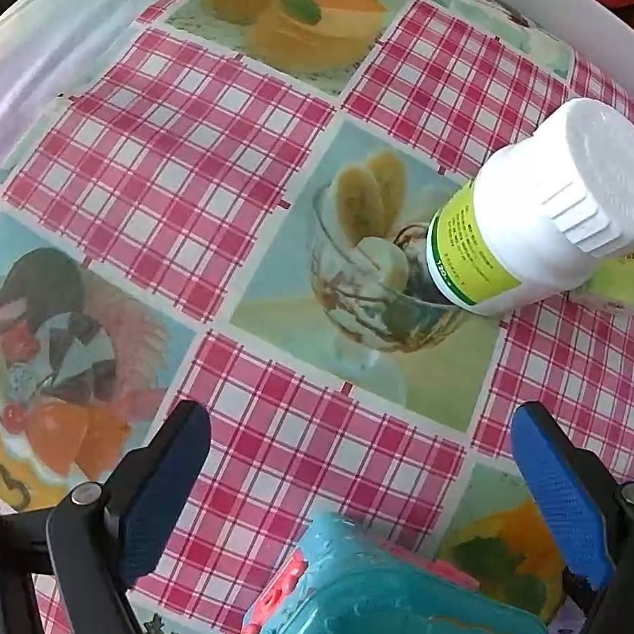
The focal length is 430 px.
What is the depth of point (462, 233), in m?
0.157
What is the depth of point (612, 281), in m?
0.197
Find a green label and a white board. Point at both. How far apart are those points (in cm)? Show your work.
Green label: pixel (478, 251), depth ~ 15.1 cm
White board: pixel (582, 35), depth ~ 29.4 cm
Difference across the image ~ 26.6 cm
Depth difference = 29.4 - 15.1 = 14.3 cm
Distance = sqrt(difference across the image**2 + depth difference**2) = sqrt(26.6**2 + 14.3**2) = 30.2 cm
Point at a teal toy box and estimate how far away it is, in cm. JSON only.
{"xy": [387, 628], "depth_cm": 7.7}
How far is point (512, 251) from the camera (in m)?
0.136
